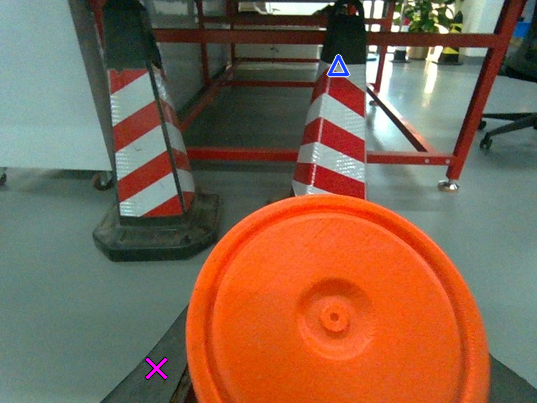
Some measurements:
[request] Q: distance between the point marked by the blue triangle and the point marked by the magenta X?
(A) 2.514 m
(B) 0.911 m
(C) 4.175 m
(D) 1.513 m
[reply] B
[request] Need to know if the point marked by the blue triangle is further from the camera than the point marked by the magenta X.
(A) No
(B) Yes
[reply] B
